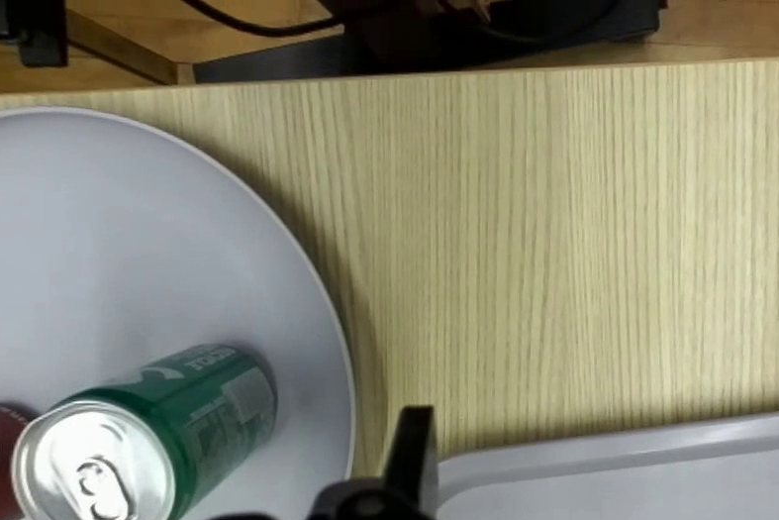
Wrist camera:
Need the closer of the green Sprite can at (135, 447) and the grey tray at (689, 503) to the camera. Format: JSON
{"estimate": "green Sprite can"}
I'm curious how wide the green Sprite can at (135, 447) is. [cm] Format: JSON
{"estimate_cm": 5.2}
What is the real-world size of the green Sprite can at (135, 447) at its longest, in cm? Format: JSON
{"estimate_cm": 10.7}
